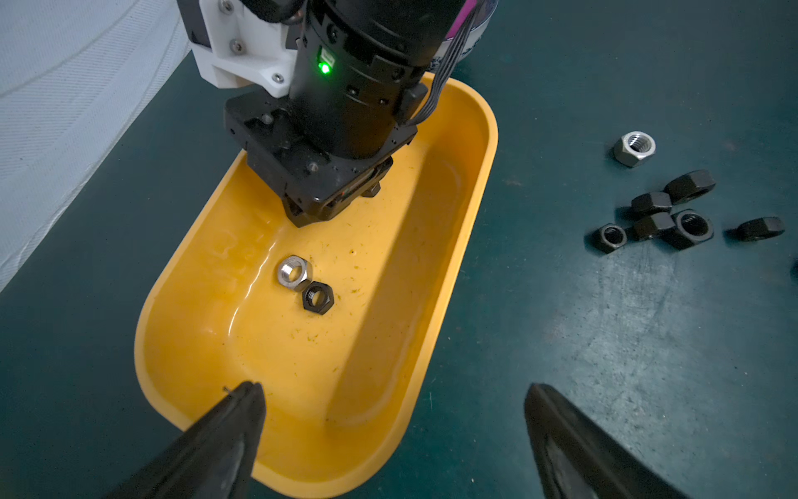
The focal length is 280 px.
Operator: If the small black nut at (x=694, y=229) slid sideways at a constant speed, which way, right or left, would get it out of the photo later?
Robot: Left.
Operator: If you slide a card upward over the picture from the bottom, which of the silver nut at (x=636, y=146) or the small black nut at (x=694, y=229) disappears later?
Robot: The silver nut.
